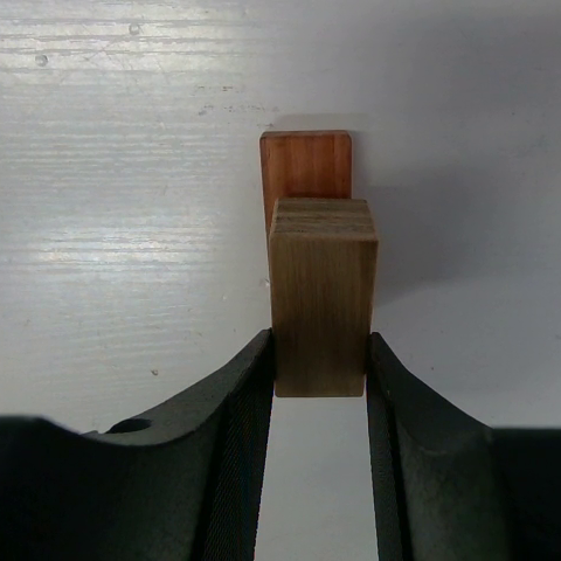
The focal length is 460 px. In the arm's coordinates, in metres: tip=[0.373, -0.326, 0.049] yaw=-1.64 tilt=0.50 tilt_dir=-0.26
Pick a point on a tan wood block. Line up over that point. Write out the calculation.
Tan wood block: pixel (323, 239)
Going straight down, the gripper lands at: (320, 337)
Offset right in the picture ≈ 0.000 m
Offset up in the picture ≈ 0.038 m
Picture right, in the arm's axes = (cos(yaw), sin(yaw)) = (cos(-1.64), sin(-1.64)) = (-0.069, -0.998)
Picture up, in the arm's axes = (-sin(yaw), cos(yaw)) = (0.998, -0.069)
Move = offset right × picture right + offset up × picture up = 0.000 × (-0.069, -0.998) + 0.038 × (0.998, -0.069) = (0.038, -0.003) m
Target = tip + move = (0.373, -0.326) + (0.038, -0.003) = (0.411, -0.329) m
Length of the move = √(0.038² + (-0.003)²) = 0.038 m
Lined up to begin with (within 0.02 m)? 0.038 ≥ 0.02, so no
